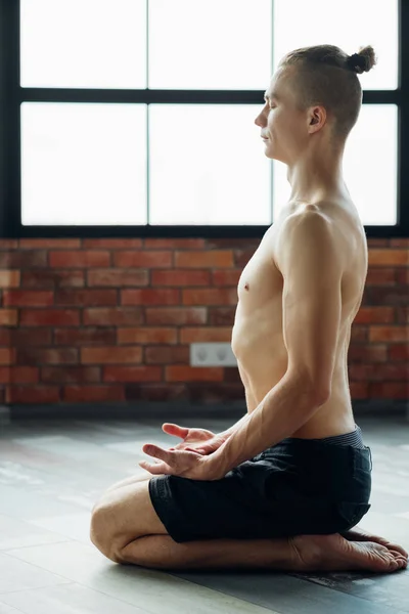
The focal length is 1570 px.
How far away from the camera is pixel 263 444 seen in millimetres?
3283

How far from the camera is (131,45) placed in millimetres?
7380

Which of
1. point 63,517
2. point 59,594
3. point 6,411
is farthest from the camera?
point 6,411

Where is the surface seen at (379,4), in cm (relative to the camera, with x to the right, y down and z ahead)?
(85, -146, 759)

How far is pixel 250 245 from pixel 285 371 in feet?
13.4

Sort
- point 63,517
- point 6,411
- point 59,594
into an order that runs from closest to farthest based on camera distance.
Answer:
1. point 59,594
2. point 63,517
3. point 6,411

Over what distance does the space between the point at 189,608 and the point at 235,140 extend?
4612mm

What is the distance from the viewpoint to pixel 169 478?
3470 millimetres

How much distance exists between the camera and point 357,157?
7626mm

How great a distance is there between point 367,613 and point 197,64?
471cm

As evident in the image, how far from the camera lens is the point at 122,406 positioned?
7.42m

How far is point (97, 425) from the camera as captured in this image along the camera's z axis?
689cm

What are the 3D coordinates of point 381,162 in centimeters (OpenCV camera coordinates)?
(87, -71, 768)

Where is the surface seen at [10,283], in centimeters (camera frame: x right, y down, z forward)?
(-90, -11, 734)

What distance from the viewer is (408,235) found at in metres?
7.68

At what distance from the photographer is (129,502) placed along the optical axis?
11.6 feet

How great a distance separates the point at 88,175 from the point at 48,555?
3.89m

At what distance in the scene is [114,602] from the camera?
10.4 ft

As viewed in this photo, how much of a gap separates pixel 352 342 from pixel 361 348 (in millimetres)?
56

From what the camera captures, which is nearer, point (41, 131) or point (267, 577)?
point (267, 577)

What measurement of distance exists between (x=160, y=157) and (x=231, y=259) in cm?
59

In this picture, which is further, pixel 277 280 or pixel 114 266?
pixel 114 266

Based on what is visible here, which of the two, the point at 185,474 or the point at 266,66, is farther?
the point at 266,66
